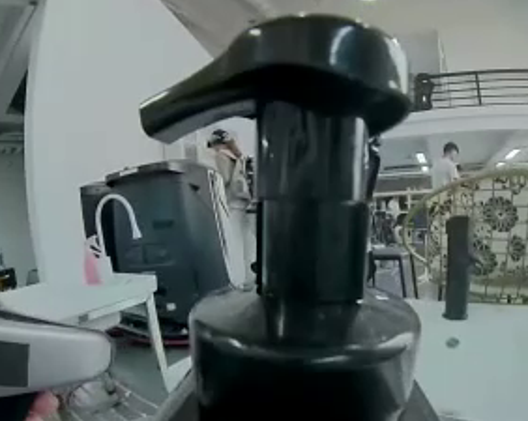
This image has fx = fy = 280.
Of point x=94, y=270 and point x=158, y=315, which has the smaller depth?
point x=94, y=270

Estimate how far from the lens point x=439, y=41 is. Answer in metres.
4.8m

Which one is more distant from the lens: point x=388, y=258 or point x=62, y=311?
point x=388, y=258

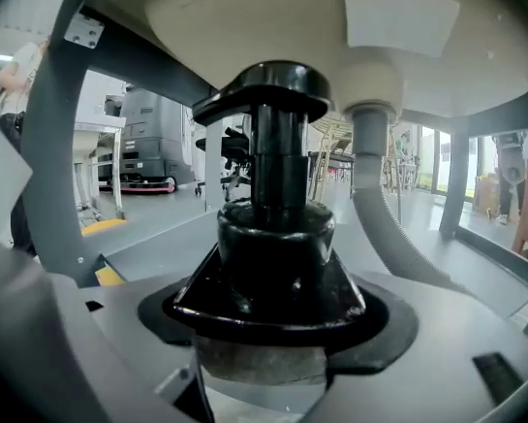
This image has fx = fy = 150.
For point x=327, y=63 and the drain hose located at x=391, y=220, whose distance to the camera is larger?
the drain hose located at x=391, y=220

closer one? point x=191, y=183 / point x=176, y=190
point x=176, y=190

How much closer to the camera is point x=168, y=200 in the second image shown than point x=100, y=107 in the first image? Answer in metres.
1.4m

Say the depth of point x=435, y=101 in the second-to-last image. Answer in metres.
5.2m

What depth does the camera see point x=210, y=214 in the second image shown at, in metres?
0.3m

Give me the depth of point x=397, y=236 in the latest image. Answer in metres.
0.1m

